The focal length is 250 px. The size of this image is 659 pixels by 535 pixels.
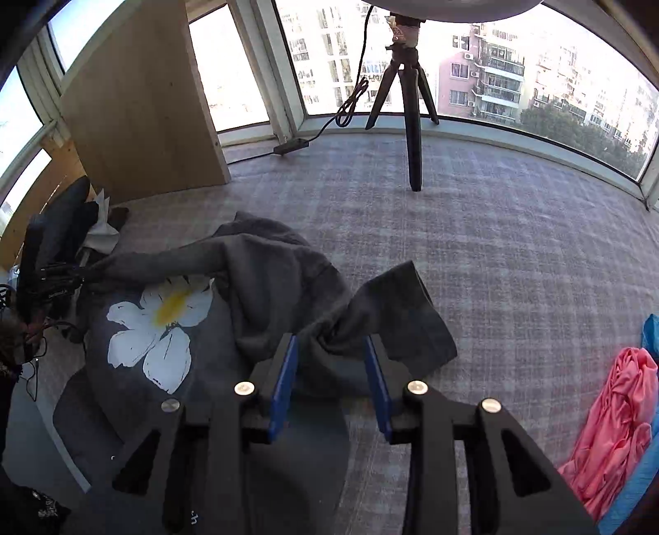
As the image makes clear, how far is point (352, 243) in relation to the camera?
0.872 feet

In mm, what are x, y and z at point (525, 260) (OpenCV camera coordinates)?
(214, -16, 220)

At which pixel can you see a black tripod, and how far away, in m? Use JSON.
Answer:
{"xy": [408, 107], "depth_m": 0.242}

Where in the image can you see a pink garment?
[610,424]

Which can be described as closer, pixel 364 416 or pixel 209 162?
pixel 364 416

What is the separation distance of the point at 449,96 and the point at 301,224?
0.365 m

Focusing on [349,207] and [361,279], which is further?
[349,207]

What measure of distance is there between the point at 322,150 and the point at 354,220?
172 mm

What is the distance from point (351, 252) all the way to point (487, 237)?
156 millimetres

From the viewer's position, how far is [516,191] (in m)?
0.273

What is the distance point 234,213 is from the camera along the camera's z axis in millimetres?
323

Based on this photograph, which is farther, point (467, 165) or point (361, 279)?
point (467, 165)

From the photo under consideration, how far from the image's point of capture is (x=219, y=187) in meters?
0.369

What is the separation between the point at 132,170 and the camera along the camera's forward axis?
14.89 inches

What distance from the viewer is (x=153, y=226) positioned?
35.3 centimetres

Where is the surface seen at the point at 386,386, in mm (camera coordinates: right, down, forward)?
(19, 38, 79)

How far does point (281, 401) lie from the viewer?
0.080 metres

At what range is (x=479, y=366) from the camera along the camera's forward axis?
179 millimetres

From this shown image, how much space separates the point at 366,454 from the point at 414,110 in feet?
1.155
